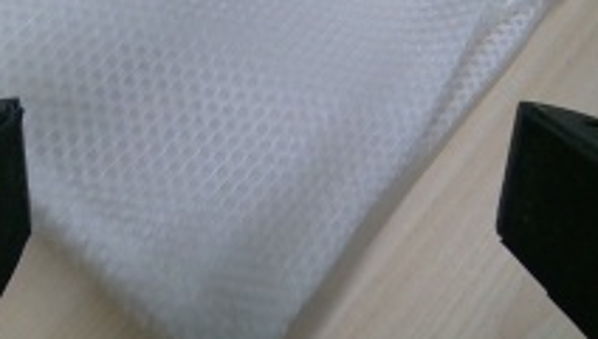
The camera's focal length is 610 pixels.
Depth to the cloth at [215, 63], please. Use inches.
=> 7.2in.
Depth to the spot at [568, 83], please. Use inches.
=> 8.3in.
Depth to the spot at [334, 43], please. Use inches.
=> 7.6in.
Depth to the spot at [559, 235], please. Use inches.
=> 3.8in.
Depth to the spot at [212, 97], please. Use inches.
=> 7.1in.
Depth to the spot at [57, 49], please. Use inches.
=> 6.6in.
